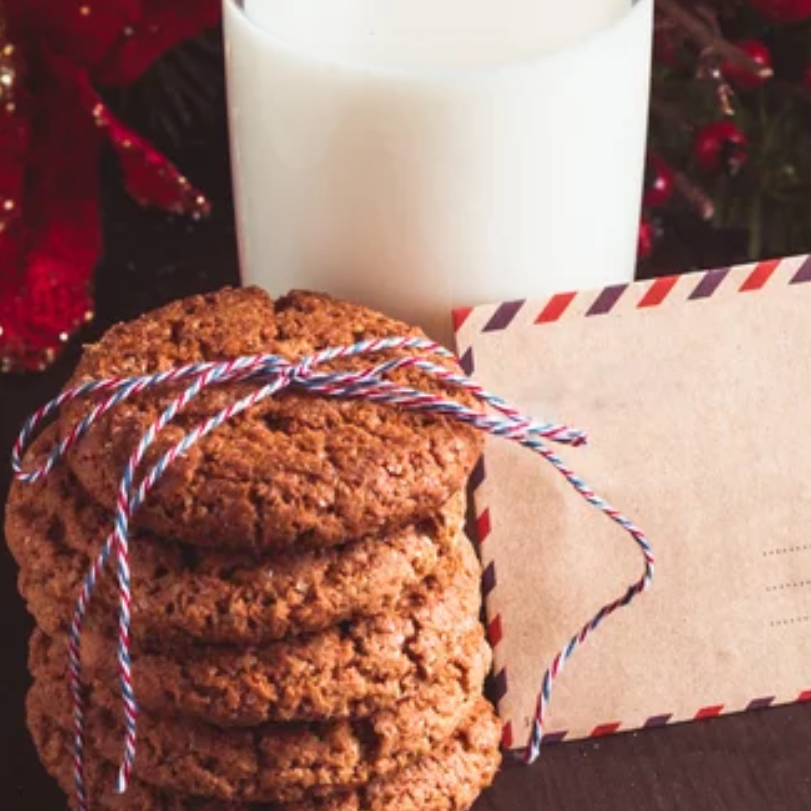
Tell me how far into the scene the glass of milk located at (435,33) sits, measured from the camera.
51.2 cm
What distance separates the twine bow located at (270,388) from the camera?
48.0 cm
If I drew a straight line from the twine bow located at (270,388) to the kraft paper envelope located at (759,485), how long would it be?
8.7 cm
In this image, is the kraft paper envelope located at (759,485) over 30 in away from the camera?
no
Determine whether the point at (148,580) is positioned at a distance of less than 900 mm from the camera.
yes
